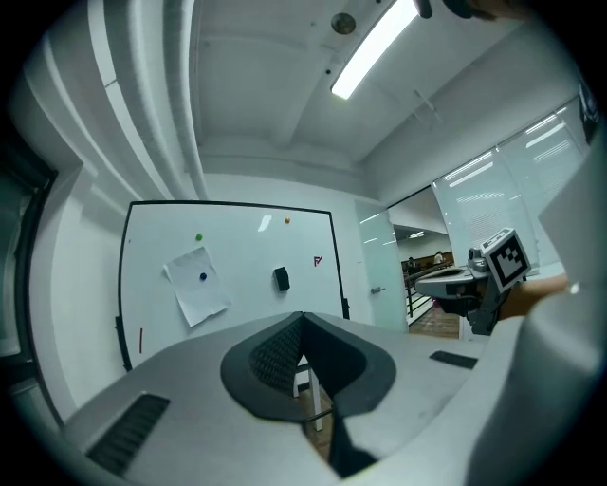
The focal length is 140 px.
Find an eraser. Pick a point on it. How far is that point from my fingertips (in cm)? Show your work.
Where the fingertips would meet: at (312, 309), depth ≈ 11.0 cm
Eraser: at (281, 279), depth ≈ 68.4 cm
Ahead = object depth - fingertip depth = 68.4 - 11.0 = 57.4 cm
Right of the fingertips ≈ -11.4 cm
Down from the fingertips ≈ 12.4 cm
Straight-line distance = sqrt(ahead^2 + right^2 + down^2) = sqrt(57.4^2 + (-11.4)^2 + 12.4^2) = 59.8 cm
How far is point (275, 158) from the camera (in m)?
1.965
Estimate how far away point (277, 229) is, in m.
0.775
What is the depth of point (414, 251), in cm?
248.9
